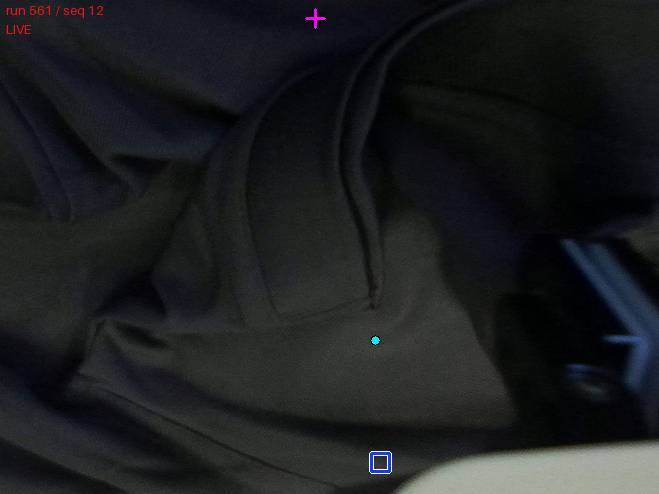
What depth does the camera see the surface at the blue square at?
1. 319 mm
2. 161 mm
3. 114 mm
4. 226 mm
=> 4.
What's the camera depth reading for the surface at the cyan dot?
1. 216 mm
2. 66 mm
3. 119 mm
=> 1.
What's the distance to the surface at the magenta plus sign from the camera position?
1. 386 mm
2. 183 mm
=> 2.
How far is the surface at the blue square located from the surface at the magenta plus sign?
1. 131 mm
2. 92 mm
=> 1.
